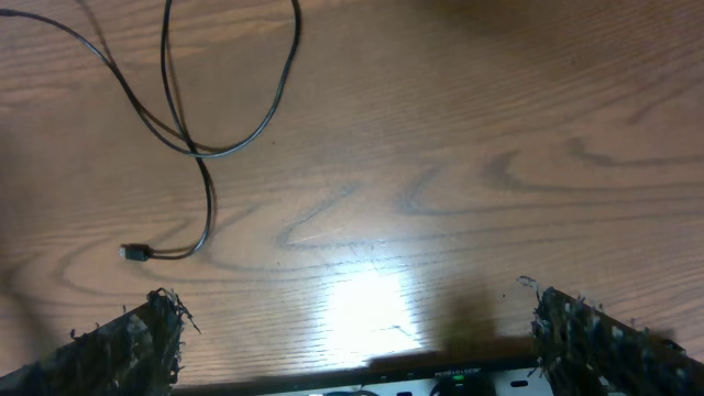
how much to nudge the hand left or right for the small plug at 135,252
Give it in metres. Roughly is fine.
0.25 m left
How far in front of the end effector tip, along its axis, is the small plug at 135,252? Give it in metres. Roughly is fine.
0.28 m
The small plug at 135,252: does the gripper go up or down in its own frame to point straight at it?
down
